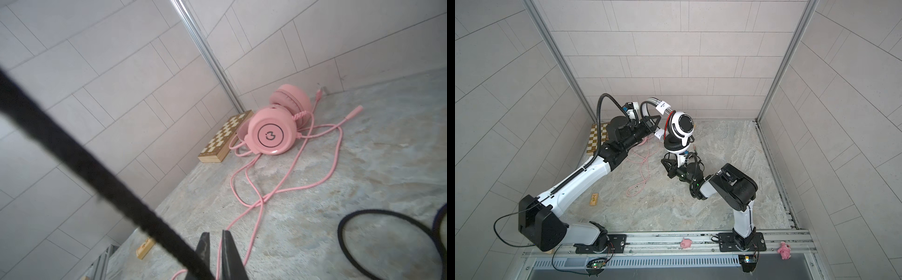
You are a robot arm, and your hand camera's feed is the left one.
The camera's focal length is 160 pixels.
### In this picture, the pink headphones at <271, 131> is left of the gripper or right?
Right, that's it.

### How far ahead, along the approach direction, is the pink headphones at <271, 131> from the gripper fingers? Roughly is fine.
About 25 cm.

